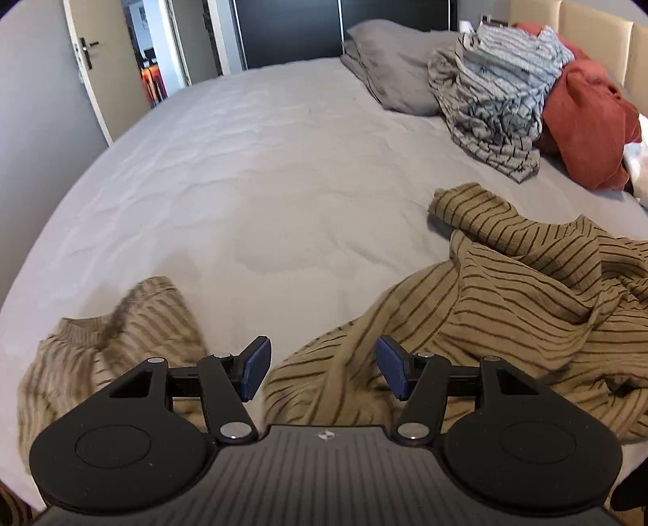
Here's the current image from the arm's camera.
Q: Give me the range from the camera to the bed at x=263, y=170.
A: 0.49 metres
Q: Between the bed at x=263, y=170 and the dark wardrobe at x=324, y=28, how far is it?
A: 2.14 metres
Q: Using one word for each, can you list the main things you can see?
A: Bed, clothes, pillow, door, wardrobe, headboard, gripper
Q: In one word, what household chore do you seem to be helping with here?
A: Laundry
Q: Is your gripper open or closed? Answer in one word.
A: Open
